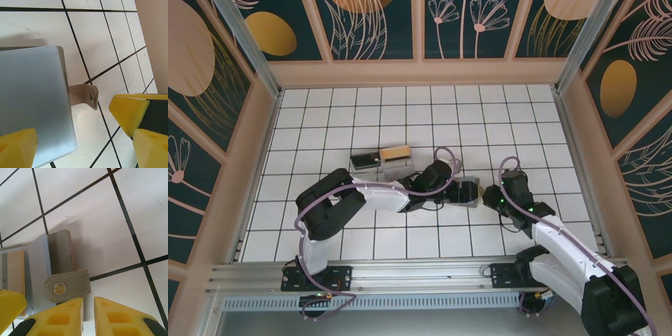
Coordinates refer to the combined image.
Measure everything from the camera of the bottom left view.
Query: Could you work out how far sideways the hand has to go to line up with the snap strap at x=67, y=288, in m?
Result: 0.016 meters to the left, roughly.
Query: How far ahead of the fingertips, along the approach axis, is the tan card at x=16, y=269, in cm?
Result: 8.7 centimeters.
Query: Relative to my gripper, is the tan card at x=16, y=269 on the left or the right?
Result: For the tan card at x=16, y=269, it's left.
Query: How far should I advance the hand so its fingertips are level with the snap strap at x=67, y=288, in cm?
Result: 1.6 centimeters forward.
